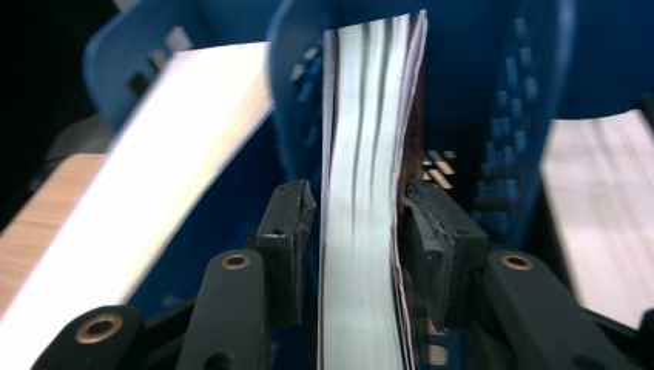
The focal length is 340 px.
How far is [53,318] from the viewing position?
0.095 meters

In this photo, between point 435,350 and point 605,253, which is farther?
point 435,350

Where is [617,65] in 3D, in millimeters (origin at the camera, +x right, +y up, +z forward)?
(138, 56, 158)

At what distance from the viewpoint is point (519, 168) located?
120 millimetres

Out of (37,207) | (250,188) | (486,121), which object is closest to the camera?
(250,188)

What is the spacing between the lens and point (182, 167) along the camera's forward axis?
4.79 inches

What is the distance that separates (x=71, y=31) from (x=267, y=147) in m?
1.652

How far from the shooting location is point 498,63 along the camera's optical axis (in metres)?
0.172

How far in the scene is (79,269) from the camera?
10.4 centimetres

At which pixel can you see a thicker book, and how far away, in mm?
(170, 154), 127 mm

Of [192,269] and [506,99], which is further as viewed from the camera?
[506,99]

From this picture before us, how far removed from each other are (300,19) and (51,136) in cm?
180.9

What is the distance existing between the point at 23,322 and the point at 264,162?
0.091 m

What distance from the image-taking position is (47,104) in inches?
55.23

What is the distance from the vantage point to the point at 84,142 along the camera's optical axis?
1599 millimetres

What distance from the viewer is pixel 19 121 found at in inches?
52.65

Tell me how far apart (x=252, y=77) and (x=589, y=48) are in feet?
0.511

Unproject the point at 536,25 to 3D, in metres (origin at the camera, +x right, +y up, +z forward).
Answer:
(0.070, 0.053, 0.110)

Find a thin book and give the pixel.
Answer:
(370,116)
